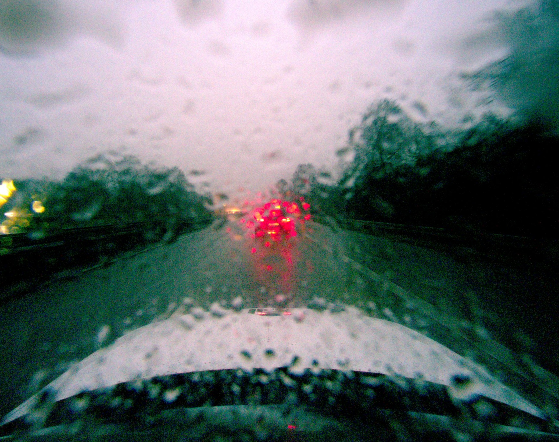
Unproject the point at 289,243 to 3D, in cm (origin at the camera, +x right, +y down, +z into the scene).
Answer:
(40, 97, 1174)

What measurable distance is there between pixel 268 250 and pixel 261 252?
34 cm

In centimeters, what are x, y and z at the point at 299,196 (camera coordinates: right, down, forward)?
(356, -454, 4808)

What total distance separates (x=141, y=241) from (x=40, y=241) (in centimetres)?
459

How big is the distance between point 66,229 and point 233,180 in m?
39.0

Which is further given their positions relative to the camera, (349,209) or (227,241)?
(227,241)

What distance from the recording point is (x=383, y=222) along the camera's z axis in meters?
23.5

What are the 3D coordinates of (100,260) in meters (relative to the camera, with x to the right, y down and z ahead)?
(-6.08, 1.31, 8.60)

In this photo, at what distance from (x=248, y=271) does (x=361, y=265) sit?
3.08 m

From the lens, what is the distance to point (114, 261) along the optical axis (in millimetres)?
8030

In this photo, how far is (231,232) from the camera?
47540 mm

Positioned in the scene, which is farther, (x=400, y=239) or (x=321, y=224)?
(x=321, y=224)

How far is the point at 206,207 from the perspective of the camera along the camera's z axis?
153 feet

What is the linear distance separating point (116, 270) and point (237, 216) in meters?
41.2

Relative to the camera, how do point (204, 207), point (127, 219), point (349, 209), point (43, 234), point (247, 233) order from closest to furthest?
point (43, 234) → point (247, 233) → point (127, 219) → point (349, 209) → point (204, 207)

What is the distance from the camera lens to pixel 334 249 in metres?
10.1

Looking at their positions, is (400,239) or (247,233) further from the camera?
(400,239)

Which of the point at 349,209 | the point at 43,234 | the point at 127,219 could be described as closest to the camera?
the point at 43,234

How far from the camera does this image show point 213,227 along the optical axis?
46903 mm

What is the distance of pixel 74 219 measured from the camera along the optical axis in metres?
9.00

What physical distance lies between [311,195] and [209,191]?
18529mm

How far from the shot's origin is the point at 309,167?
47207 mm

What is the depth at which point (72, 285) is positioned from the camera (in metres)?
5.38
